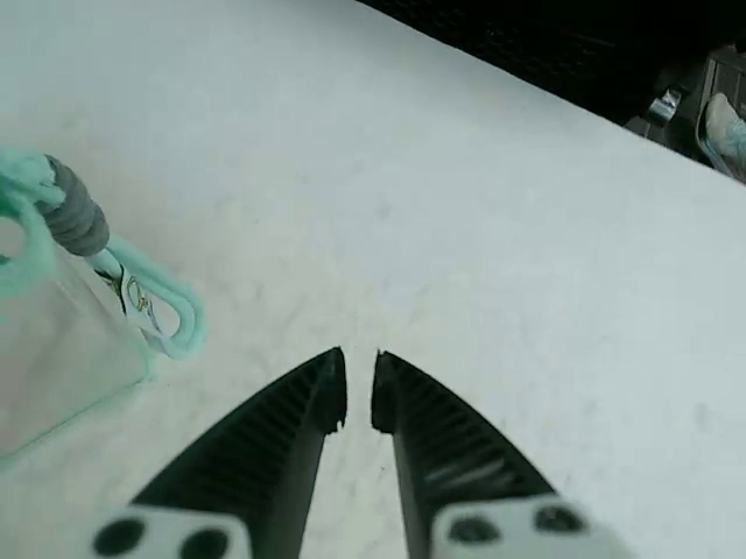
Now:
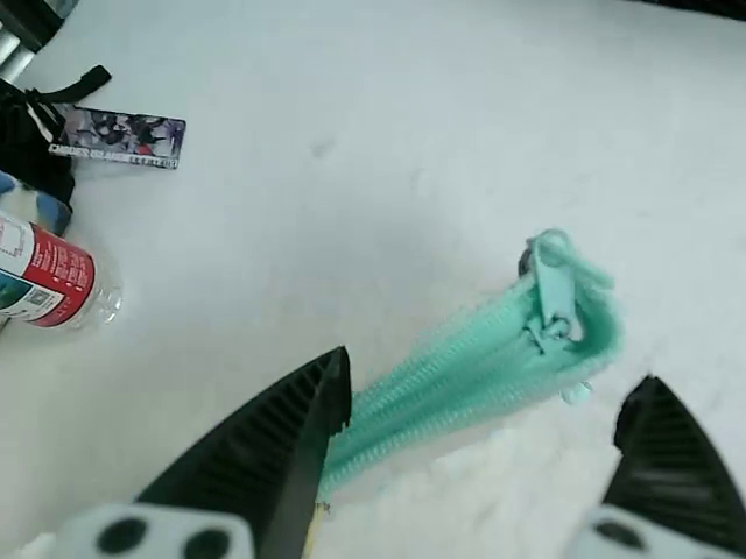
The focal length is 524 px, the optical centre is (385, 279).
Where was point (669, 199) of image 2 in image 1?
[329, 181]
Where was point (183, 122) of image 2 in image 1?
out of view
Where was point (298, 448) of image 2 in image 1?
on the gripper
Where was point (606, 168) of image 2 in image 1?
[278, 145]
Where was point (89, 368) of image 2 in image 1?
out of view
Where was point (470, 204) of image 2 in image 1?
[136, 163]
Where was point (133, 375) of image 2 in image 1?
out of view
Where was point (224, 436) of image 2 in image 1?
on the gripper
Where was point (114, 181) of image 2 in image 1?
out of view
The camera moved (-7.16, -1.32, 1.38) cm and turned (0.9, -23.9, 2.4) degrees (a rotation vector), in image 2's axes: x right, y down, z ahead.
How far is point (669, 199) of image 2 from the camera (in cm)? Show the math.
Match in image 1: (329, 181)
Lens distortion: small
Without the rotation = (329, 181) rotated by (-0.9, 23.9, -2.4) degrees = (549, 183)
Shift in x = 549 - 669 = -120 px
Pixels from centre = 549 - 385 = 164 px
Depth = (focal length · move right - pixels from centre · move ahead) / shift = (524 · (-7.16) - 164 · 1.38) / (-120) = (-3751.84 - 226.32) / (-120) = -3978.16 / (-120) = 33.2 cm
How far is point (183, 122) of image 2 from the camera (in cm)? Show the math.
Match in image 1: out of view, so can't triangulate
Estimated depth ≈ 45.7 cm
